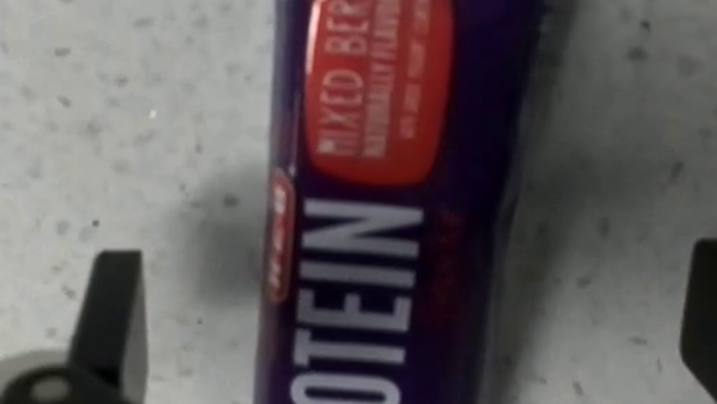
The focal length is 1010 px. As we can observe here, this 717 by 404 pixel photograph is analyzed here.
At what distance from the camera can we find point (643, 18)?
6.12 inches

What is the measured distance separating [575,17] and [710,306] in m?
0.05

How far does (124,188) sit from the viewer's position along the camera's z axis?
166 millimetres

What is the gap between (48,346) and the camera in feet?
0.59

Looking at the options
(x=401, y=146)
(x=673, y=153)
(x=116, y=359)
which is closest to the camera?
(x=116, y=359)

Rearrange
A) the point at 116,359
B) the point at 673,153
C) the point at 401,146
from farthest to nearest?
the point at 673,153 → the point at 401,146 → the point at 116,359

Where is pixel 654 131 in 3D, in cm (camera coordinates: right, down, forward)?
(4.5, -1.1, 16.3)

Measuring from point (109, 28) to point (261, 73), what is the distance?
0.03 metres

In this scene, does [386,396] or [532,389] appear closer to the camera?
[386,396]

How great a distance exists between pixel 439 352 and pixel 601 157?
40 mm

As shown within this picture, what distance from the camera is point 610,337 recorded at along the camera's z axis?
7.03 inches

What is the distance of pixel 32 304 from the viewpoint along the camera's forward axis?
0.17 metres

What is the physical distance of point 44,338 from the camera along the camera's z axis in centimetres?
17.8

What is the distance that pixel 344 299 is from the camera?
153 millimetres

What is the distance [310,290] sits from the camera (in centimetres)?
15.3

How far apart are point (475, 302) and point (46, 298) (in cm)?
7.5

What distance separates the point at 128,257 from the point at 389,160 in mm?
41

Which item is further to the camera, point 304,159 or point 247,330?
point 247,330

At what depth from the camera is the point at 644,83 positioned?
6.29 inches

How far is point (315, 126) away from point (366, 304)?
0.03m

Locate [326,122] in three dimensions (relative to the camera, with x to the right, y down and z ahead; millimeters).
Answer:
(-5, -11, 143)

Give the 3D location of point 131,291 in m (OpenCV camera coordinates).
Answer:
(-0.032, 0.013, 0.139)
